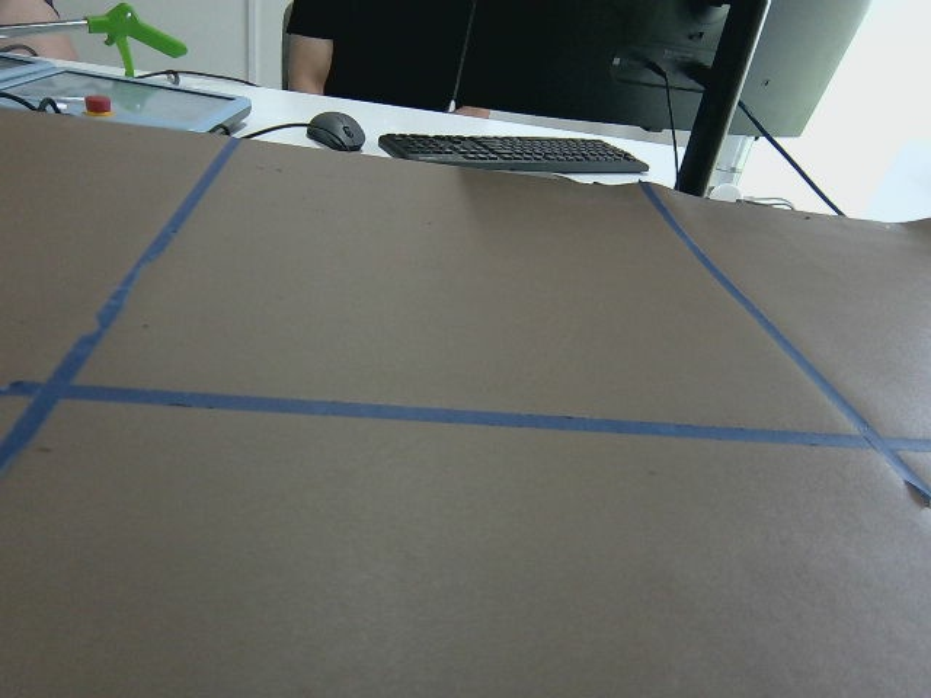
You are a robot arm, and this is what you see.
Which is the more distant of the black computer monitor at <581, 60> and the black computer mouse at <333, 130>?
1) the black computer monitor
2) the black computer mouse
2

